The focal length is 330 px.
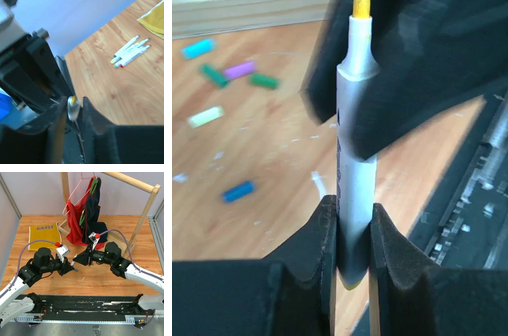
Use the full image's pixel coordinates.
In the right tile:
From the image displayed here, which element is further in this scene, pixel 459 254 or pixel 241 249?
pixel 459 254

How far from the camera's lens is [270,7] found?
0.359 metres

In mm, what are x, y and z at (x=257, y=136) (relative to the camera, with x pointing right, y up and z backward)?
(-87, 34, -355)

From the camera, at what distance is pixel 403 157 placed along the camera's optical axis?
385 mm

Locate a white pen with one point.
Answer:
(354,180)

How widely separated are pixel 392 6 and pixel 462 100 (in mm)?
33

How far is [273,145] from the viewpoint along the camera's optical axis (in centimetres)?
35.7

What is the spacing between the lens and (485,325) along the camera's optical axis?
0.101ft

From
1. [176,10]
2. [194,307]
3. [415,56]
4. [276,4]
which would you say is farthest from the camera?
[276,4]

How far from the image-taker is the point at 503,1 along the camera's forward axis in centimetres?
8.1

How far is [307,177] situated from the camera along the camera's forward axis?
35.6 centimetres

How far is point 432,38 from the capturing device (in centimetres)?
7.7

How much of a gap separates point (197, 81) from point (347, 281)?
1.002 feet

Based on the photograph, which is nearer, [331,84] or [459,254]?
[331,84]

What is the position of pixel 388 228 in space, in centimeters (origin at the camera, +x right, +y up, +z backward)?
(1.5, -1.9, -10.4)

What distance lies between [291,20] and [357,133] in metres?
0.346

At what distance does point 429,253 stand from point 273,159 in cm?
19.8

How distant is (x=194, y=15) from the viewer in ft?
1.109
